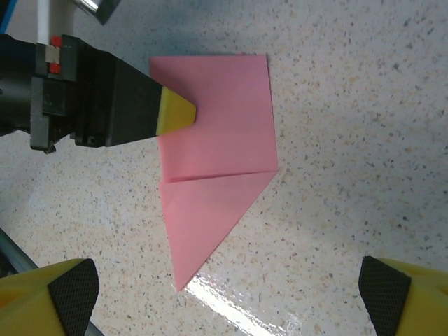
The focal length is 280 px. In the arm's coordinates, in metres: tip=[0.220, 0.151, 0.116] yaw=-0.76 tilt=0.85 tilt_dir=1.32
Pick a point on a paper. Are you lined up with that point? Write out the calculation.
Paper: at (217, 140)
Where the gripper would land if lowered vertically: (306, 257)
Offset right in the image ~ -0.066 m
Offset up in the image ~ 0.094 m
Image right, in the arm's axes = (cos(yaw), sin(yaw)) = (cos(-0.76), sin(-0.76)) = (0.725, -0.689)
Image up, in the arm's axes = (-sin(yaw), cos(yaw)) = (0.689, 0.725)
Move = offset right * image right + offset up * image up = -0.066 * (0.725, -0.689) + 0.094 * (0.689, 0.725) = (0.017, 0.114) m
Target = tip + move = (0.220, 0.151) + (0.017, 0.114) = (0.237, 0.265) m
Distance to move = sqrt(0.017**2 + 0.114**2) = 0.115 m
Lined up (within 0.02 m)? 0.115 >= 0.02, so no
